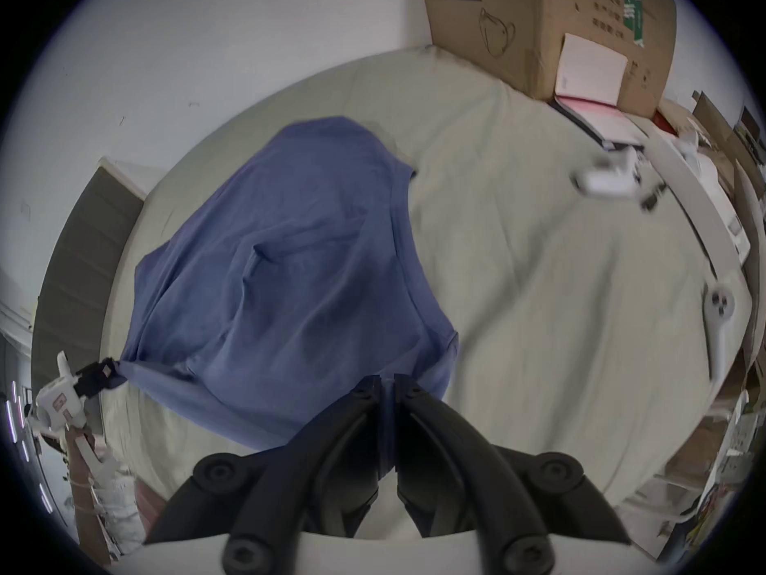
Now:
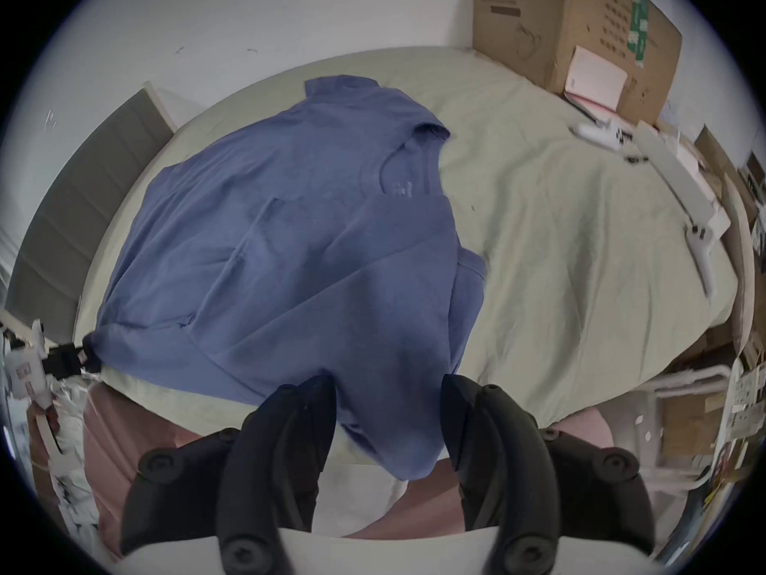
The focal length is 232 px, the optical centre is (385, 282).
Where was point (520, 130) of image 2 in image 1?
[500, 222]
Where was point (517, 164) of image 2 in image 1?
[487, 317]
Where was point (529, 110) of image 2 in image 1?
[513, 157]
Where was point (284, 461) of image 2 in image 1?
on the gripper
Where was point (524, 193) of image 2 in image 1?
[486, 380]
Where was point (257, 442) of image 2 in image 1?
on the gripper
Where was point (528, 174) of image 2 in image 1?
[500, 335]
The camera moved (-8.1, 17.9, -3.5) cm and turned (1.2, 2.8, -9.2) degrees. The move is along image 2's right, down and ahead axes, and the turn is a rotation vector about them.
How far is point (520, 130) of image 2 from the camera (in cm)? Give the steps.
Same point in image 1: (500, 222)
Lens distortion: too large to triangulate
Depth by eye: about 24.6 cm
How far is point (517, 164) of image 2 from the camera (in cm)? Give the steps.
Same point in image 1: (487, 317)
Lens distortion: too large to triangulate
Depth by eye: about 21.4 cm
